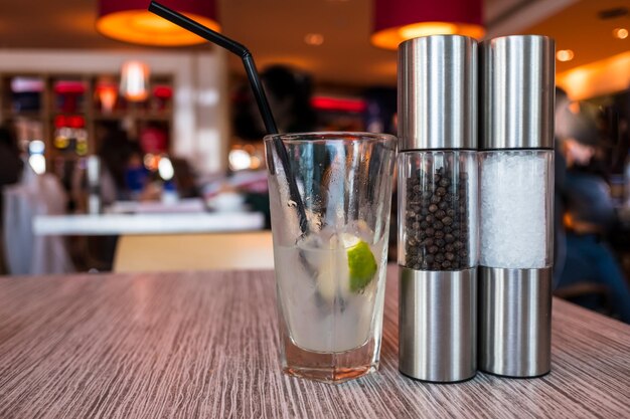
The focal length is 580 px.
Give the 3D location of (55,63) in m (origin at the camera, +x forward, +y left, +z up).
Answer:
(6.34, 2.83, 1.59)

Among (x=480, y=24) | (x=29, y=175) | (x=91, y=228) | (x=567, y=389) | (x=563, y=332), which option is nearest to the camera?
(x=567, y=389)

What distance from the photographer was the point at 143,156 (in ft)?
19.7

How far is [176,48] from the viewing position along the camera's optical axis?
6602 millimetres

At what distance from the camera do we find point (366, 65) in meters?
8.58

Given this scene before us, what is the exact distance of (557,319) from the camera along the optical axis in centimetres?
67

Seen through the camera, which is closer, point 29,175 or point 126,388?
point 126,388

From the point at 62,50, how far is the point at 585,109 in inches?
225

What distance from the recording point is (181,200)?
3.31 metres

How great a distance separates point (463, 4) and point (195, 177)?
3023 mm

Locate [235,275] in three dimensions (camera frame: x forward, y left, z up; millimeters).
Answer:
(988, 134, -113)

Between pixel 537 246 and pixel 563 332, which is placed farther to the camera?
pixel 563 332

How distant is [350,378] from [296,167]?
0.57 ft

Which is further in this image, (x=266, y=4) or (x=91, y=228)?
(x=266, y=4)

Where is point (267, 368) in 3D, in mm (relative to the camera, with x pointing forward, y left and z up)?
(502, 41, -137)

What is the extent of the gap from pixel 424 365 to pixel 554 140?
21 centimetres

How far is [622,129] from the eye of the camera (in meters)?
4.57

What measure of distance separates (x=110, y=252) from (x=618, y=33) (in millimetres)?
4160

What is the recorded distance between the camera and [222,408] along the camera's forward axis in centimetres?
41

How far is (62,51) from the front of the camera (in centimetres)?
639

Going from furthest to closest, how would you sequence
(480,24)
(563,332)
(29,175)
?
1. (29,175)
2. (480,24)
3. (563,332)

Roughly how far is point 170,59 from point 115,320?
20.8 ft

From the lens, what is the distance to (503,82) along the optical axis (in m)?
0.47
